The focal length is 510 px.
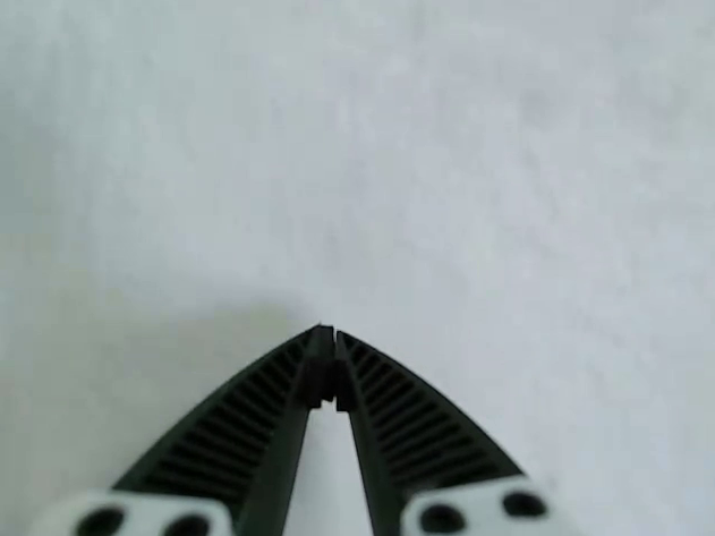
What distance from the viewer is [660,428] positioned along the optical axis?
13.5cm

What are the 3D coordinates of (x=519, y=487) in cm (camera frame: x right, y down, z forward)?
(2.4, 3.3, 7.7)

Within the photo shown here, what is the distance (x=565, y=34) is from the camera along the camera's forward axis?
0.154 meters

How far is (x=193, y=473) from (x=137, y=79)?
12.1cm

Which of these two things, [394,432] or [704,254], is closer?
[394,432]

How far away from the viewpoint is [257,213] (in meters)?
0.148

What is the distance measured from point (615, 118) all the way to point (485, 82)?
0.039 metres

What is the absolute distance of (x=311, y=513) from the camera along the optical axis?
13.4cm

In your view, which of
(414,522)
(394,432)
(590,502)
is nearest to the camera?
(414,522)

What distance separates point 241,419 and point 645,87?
0.145m

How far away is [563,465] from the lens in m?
0.134

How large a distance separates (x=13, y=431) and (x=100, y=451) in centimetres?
2.5

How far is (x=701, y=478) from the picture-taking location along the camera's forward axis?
0.133m

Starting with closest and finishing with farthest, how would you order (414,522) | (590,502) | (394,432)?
(414,522) → (394,432) → (590,502)

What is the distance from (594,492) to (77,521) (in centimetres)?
12.0

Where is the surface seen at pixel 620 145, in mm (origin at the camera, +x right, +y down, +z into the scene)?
(76, -35, 148)

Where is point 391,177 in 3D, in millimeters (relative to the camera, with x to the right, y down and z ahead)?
(10, -26, 148)

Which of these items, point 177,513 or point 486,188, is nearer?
point 177,513

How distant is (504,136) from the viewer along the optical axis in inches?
5.88

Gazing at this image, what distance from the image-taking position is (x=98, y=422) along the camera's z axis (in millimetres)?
139

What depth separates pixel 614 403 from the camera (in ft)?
0.448

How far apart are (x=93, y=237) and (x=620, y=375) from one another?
152 millimetres

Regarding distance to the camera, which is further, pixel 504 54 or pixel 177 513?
pixel 504 54
